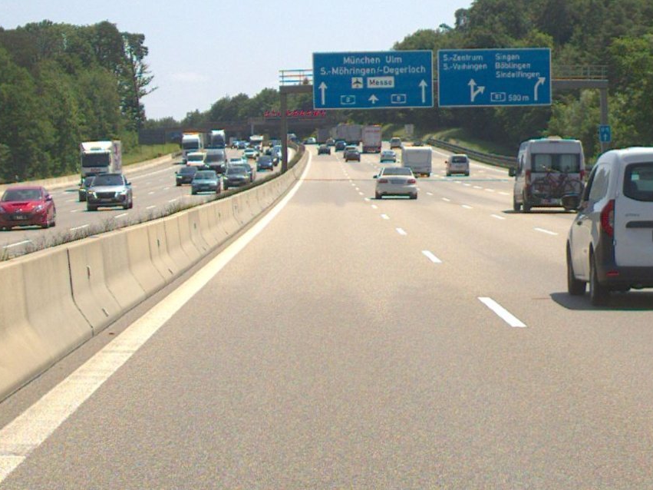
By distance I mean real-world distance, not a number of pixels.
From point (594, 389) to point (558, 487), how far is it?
19.0ft

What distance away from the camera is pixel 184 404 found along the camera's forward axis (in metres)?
17.1

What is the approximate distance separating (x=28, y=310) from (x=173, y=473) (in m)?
6.03

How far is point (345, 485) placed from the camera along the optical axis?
12858mm

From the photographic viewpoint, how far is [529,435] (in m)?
15.3

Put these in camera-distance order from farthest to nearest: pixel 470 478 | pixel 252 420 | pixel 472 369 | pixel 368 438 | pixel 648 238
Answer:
pixel 648 238, pixel 472 369, pixel 252 420, pixel 368 438, pixel 470 478

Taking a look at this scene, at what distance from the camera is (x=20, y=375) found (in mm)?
17277

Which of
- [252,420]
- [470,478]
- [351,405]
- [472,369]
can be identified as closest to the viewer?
[470,478]

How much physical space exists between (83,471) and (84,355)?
777cm

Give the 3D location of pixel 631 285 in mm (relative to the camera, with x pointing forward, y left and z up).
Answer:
(28534, -3308, -432)

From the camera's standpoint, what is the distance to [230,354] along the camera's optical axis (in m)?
21.5

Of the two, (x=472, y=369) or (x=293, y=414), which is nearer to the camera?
(x=293, y=414)

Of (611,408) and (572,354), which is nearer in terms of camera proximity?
(611,408)

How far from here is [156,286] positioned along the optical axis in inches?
1167

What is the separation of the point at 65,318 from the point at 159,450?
6.90 meters

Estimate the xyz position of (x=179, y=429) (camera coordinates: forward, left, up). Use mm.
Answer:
(15332, 857, -1067)

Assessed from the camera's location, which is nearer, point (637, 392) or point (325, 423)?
point (325, 423)

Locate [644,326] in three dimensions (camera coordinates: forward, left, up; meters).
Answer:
(26.08, -3.15, -0.80)

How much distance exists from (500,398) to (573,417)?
1293 millimetres

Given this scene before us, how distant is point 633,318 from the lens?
27.0 metres

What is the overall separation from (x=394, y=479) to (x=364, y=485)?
28cm

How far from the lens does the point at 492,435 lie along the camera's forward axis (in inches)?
601

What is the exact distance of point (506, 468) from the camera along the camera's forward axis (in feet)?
44.6
